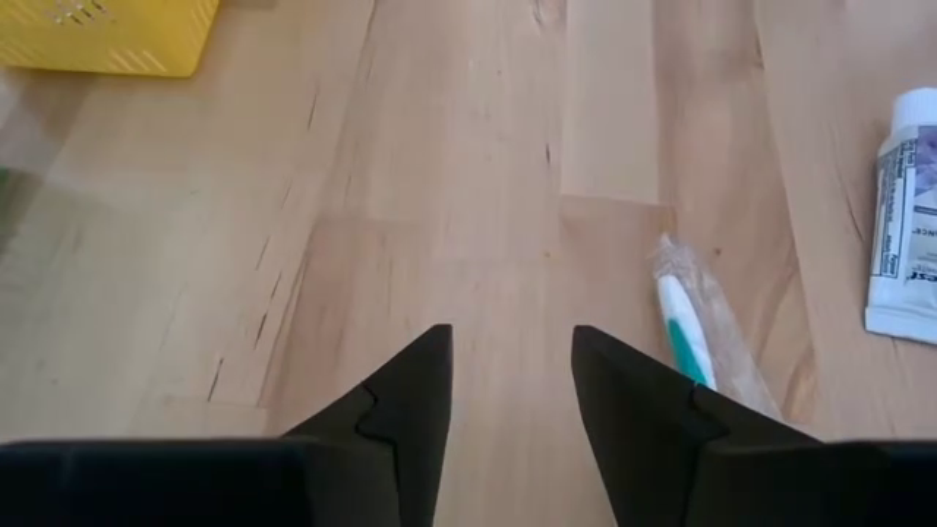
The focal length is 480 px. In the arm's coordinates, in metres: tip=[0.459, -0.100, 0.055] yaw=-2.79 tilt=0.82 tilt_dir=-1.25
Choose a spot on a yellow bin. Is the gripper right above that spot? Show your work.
Yellow bin: at (132, 37)
Spot straight below the gripper: (497, 399)
Offset right in the image: about -0.137 m
Offset up in the image: about 0.125 m
Image right, in the arm's axes = (cos(yaw), sin(yaw)) = (cos(-2.79), sin(-2.79)) = (-0.939, -0.344)
Image up, in the arm's axes = (-sin(yaw), cos(yaw)) = (0.344, -0.939)
Move = offset right * image right + offset up * image up = -0.137 * (-0.939, -0.344) + 0.125 * (0.344, -0.939) = (0.172, -0.070) m
Goal = tip + move = (0.459, -0.100) + (0.172, -0.070) = (0.631, -0.170) m
Distance to move = sqrt(0.172^2 + (-0.070)^2) = 0.186 m
Lined up (within 0.02 m)? 0.186 >= 0.02, so no
